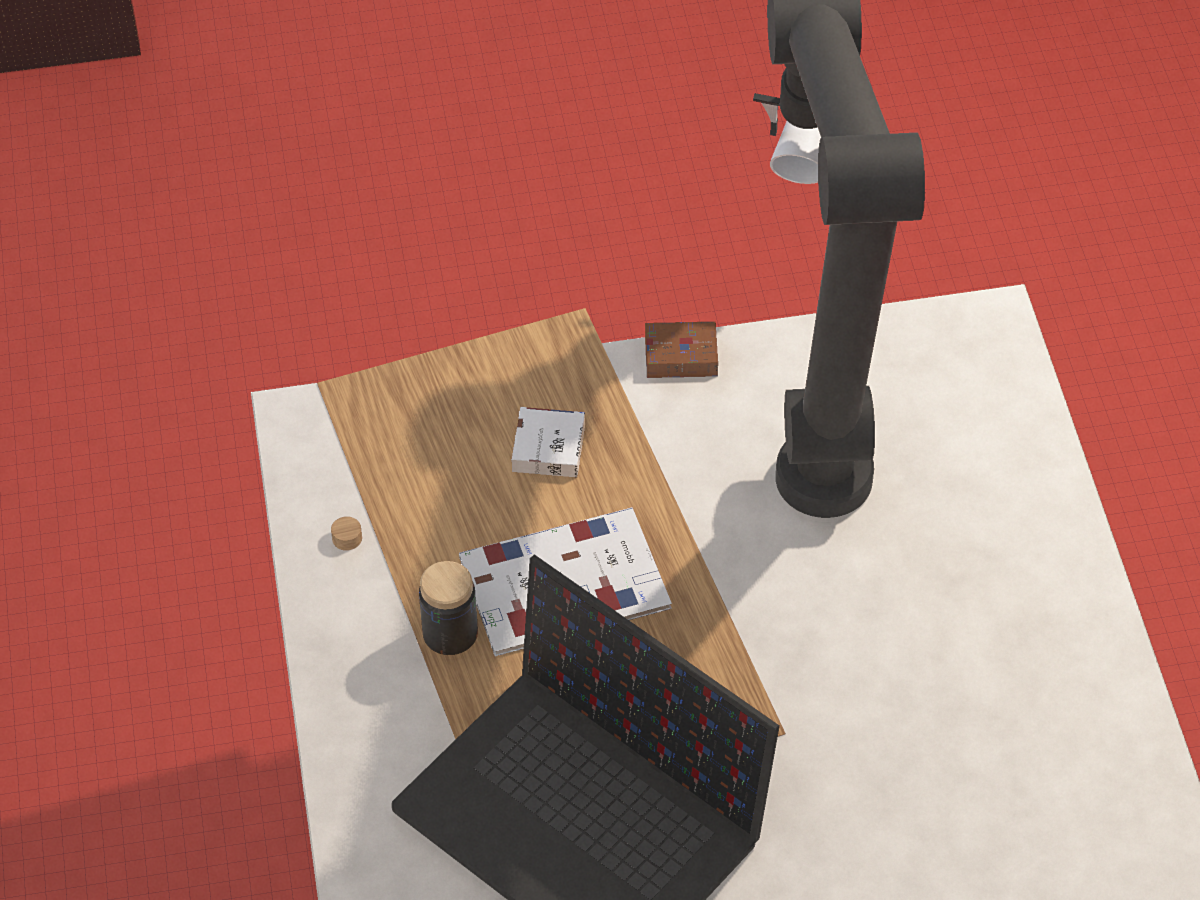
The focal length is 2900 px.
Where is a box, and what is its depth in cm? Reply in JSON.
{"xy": [681, 349], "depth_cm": 365.7}
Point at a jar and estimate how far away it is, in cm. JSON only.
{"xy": [448, 608], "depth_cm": 332.9}
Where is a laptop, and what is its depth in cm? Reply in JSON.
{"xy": [598, 766], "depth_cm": 330.0}
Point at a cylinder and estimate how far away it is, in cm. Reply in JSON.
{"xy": [346, 533], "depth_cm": 349.4}
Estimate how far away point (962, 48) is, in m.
5.089
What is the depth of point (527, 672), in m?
3.367
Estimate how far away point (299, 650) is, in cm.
341.6
